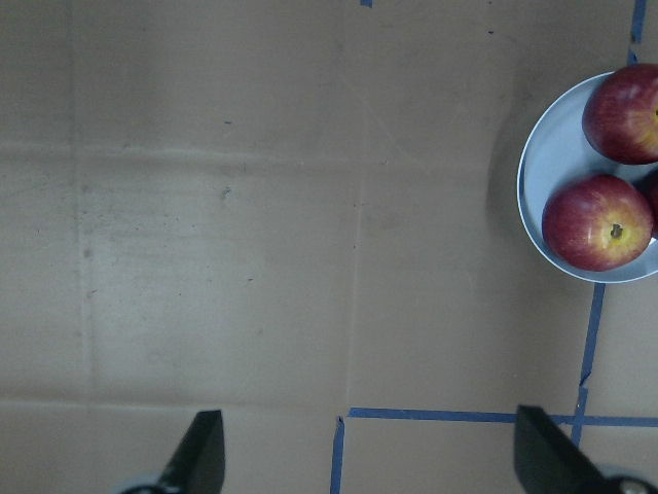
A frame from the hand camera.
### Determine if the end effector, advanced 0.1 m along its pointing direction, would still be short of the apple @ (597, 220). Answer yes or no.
Yes.

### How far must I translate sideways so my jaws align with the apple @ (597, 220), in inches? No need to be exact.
right 8

